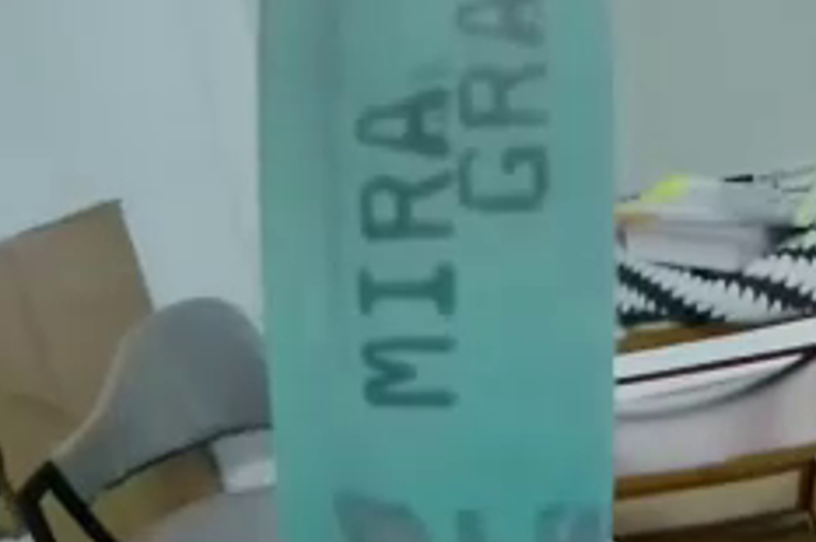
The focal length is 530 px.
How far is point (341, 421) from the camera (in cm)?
5.7
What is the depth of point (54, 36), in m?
0.829
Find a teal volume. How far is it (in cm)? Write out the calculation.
Location: (432, 291)
Edge pixels: (271, 346), (611, 346)
Size in the image = 611 − 271 = 340 px
Real size ≈ 3.8 cm
Distance from the camera = focal length × real size / size in the image = 530 × 3.8 / 340 = 5.9 cm
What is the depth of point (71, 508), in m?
0.740
